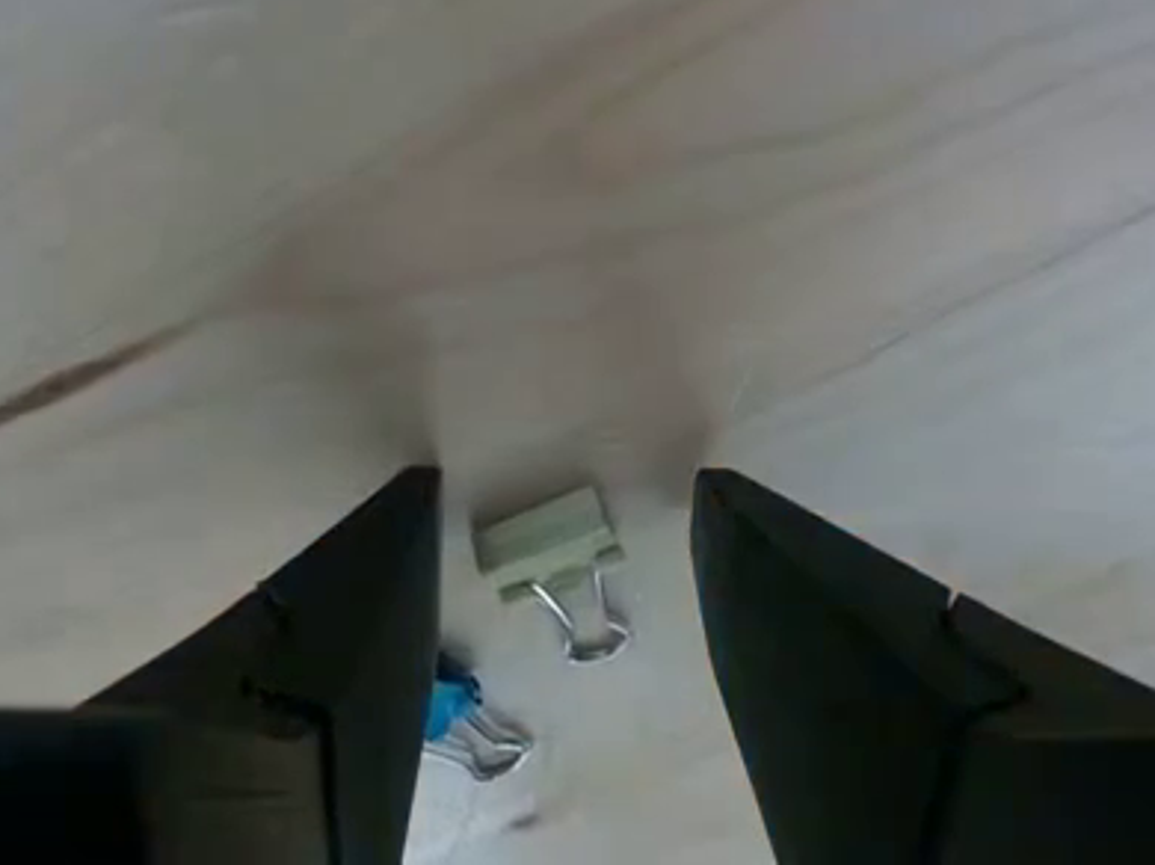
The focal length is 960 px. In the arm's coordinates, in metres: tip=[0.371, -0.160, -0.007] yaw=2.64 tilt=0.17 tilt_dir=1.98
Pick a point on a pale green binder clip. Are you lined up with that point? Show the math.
Pale green binder clip: at (552, 537)
Going straight down, the gripper lands at: (541, 509)
Error right in the image ~ 0.000 m
Error up in the image ~ -0.001 m
Image right, in the arm's axes = (cos(yaw), sin(yaw)) = (cos(2.64), sin(2.64)) = (-0.877, 0.481)
Image up, in the arm's axes = (-sin(yaw), cos(yaw)) = (-0.481, -0.877)
Move = error right * image right + error up * image up = 0.000 * (-0.877, 0.481) + (-0.001) * (-0.481, -0.877) = (0.000, 0.001) m
Goal = tip + move = (0.371, -0.160) + (0.000, 0.001) = (0.371, -0.159) m
Length of the move = sqrt(0.000**2 + 0.001**2) = 0.001 m
Lined up (within 0.02 m)? 0.001 < 0.02, so yes
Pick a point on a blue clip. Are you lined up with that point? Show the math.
Blue clip: at (466, 724)
Going straight down, the gripper lands at: (541, 509)
Error right in the image ~ -0.009 m
Error up in the image ~ -0.028 m
Image right, in the arm's axes = (cos(yaw), sin(yaw)) = (cos(2.64), sin(2.64)) = (-0.877, 0.481)
Image up, in the arm's axes = (-sin(yaw), cos(yaw)) = (-0.481, -0.877)
Move = error right * image right + error up * image up = -0.009 * (-0.877, 0.481) + (-0.028) * (-0.481, -0.877) = (0.021, 0.020) m
Goal = tip + move = (0.371, -0.160) + (0.021, 0.020) = (0.392, -0.140) m
Length of the move = sqrt(0.021**2 + 0.020**2) = 0.029 m
Lined up (within 0.02 m)? 0.029 >= 0.02, so no
